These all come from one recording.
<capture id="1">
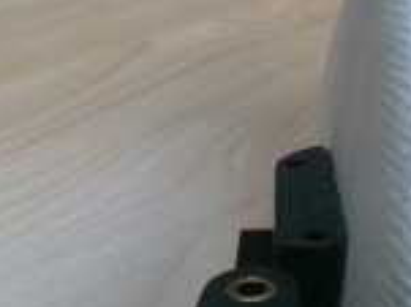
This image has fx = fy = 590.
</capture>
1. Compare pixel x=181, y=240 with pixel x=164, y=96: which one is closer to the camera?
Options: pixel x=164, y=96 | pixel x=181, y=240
pixel x=181, y=240
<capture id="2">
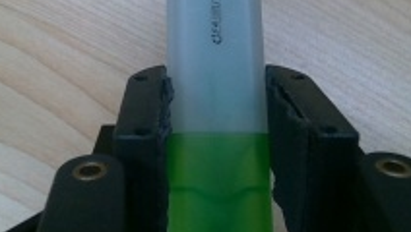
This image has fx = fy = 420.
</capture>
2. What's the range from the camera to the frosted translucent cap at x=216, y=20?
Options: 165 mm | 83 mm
83 mm
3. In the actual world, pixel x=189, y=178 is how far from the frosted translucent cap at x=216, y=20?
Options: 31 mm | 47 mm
31 mm
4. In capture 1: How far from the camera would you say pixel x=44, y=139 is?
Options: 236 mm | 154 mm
236 mm
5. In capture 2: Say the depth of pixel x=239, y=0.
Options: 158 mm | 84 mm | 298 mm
84 mm
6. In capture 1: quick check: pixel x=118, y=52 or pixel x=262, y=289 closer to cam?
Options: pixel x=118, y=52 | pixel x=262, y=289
pixel x=262, y=289
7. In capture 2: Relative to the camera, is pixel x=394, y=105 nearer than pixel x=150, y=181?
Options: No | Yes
No
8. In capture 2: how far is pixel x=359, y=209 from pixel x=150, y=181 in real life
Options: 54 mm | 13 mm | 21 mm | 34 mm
34 mm
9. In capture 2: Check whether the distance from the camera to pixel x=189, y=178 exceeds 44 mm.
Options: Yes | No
Yes
